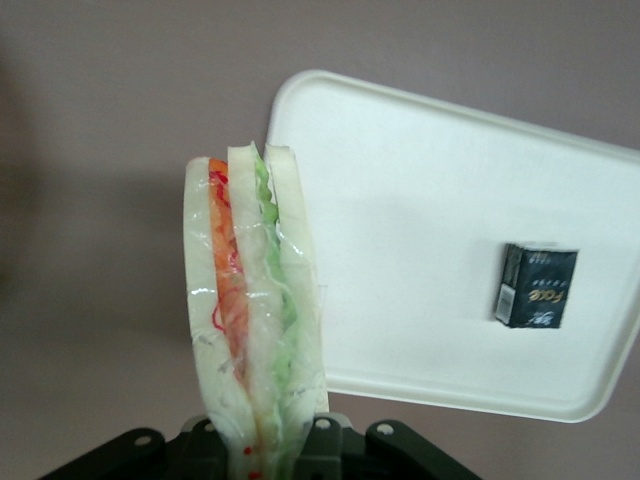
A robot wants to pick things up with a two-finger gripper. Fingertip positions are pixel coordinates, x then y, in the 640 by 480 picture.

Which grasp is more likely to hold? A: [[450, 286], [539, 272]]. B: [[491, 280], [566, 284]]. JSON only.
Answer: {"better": "B", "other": "finger_hits_object"}

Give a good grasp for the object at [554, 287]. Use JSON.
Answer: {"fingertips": [[493, 325], [534, 234]]}

